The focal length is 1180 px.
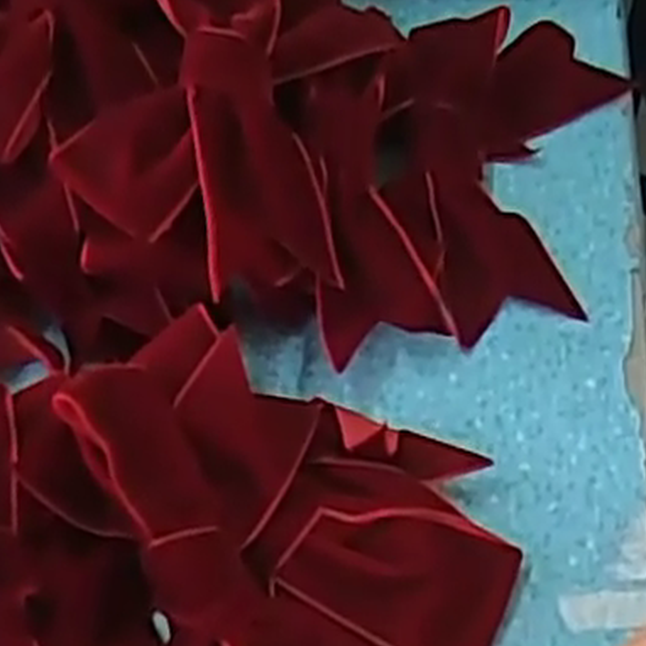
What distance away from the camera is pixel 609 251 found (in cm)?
38.9

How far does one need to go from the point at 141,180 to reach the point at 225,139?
0.028 m

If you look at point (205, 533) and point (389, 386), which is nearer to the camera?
point (205, 533)

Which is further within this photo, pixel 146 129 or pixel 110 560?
pixel 146 129

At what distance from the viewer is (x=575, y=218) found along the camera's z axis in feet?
1.299

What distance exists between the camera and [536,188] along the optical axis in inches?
15.92

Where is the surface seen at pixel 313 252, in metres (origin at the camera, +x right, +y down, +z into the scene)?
(-0.003, -0.021, 0.343)

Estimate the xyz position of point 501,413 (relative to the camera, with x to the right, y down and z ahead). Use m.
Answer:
(0.054, 0.027, 0.359)

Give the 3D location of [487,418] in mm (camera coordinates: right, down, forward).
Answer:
(50, 29, 359)

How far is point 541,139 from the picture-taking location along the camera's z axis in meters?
0.410

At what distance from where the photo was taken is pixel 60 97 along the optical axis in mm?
343

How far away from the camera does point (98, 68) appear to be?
349mm

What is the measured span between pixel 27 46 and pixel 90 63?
0.019 metres

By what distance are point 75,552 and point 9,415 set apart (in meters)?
0.042

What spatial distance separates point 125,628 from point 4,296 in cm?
11.4

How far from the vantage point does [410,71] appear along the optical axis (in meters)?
0.392

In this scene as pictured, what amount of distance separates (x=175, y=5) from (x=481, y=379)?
151 millimetres

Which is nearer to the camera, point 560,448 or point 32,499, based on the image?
point 32,499

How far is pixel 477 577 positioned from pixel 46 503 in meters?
0.115

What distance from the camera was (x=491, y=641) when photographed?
31.9cm

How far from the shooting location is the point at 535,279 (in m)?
0.376
